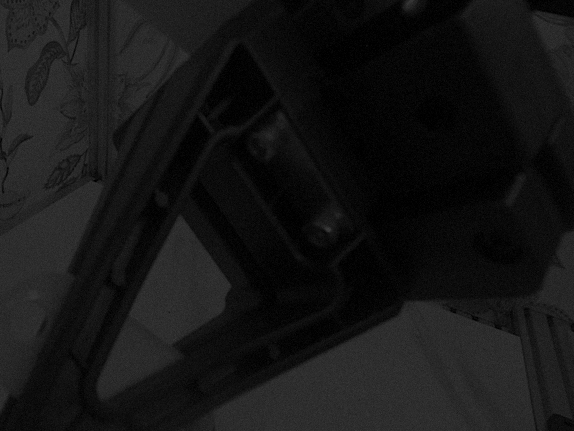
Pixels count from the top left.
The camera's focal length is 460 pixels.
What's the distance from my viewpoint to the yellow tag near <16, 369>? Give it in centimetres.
about 7.0 cm
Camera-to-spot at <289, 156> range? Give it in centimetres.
about 9.8 cm
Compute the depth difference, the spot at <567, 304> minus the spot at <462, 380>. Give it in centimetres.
about 16.1 cm
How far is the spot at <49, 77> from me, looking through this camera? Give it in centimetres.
about 68.7 cm
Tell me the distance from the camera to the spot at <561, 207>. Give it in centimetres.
about 9.8 cm
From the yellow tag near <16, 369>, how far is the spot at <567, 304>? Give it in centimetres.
about 81.9 cm
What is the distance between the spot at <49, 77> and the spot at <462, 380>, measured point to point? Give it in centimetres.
about 70.1 cm
